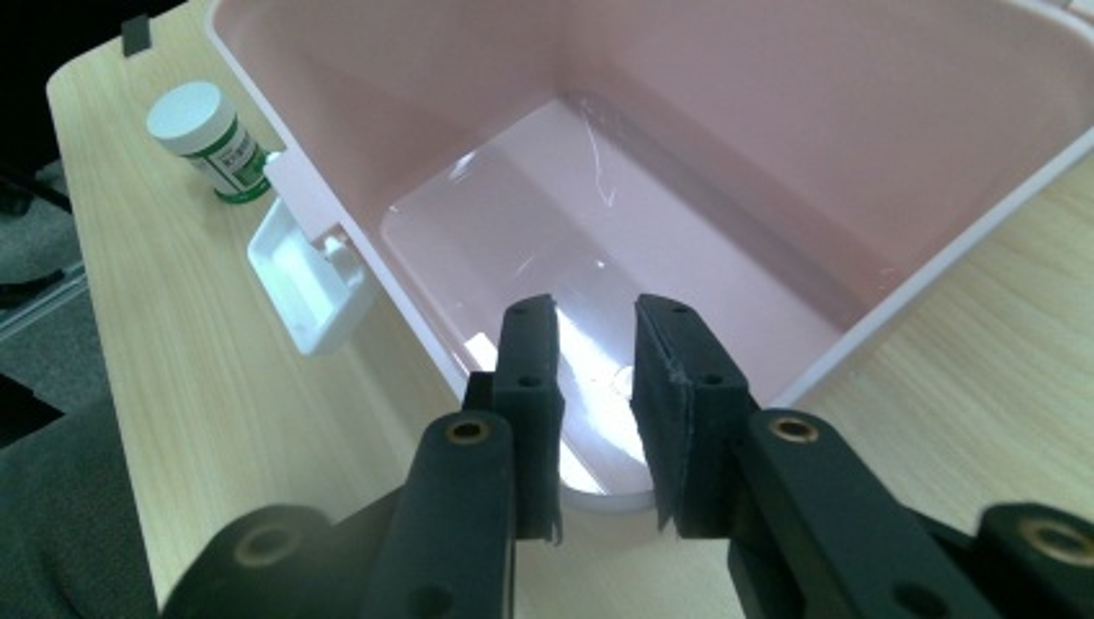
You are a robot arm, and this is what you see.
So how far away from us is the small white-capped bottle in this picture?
0.275 meters.

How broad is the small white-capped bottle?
0.033 meters.

